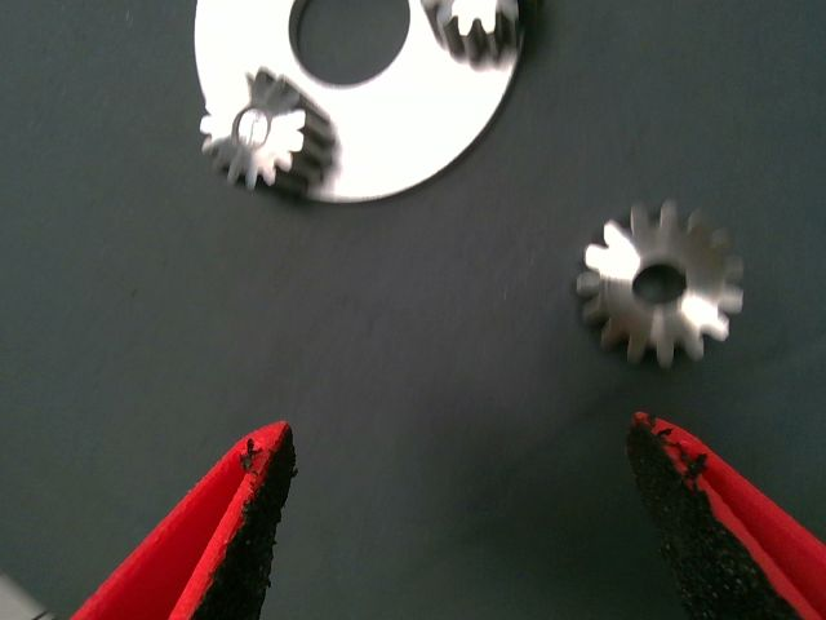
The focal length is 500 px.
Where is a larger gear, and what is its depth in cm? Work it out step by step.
Pixel: (660, 283)
Edges: (587, 249), (728, 319)
Size in the image = √((728 − 587)² + (319 − 249)²) = 157 px
Actual size ≈ 5.4 cm
Distance from the camera = focal length × actual size / size in the image = 500 × 5.4 / 157 = 17.2 cm
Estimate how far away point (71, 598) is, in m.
0.245
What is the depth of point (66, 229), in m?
0.233
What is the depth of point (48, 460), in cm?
24.2
